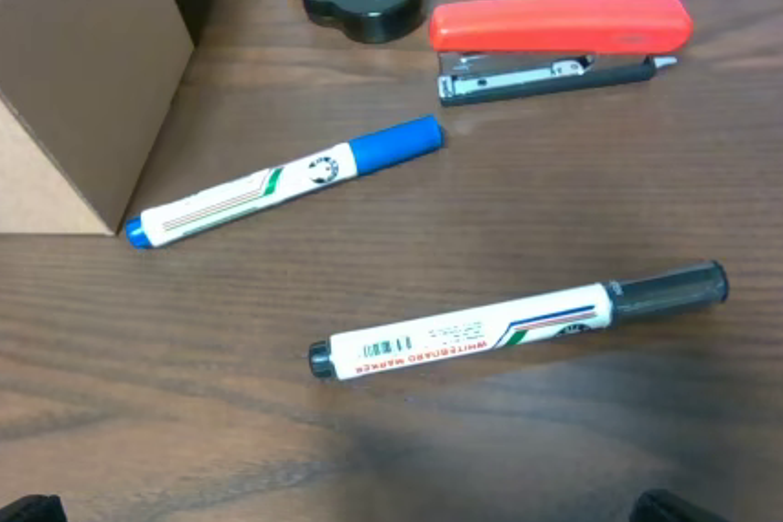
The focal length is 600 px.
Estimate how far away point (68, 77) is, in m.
0.234
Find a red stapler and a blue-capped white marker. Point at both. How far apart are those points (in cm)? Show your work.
Red stapler: pixel (547, 44), depth ≈ 24.2 cm
Blue-capped white marker: pixel (375, 151), depth ≈ 24.8 cm
Gap across the image ≈ 8.2 cm
Depth gap = 24.8 - 24.2 = 0.6 cm
Total distance = sqrt(gap across the image^2 + depth gap^2) = sqrt(8.2^2 + 0.6^2) = 8.2 cm
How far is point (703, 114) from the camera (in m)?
0.242
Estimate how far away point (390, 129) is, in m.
0.251
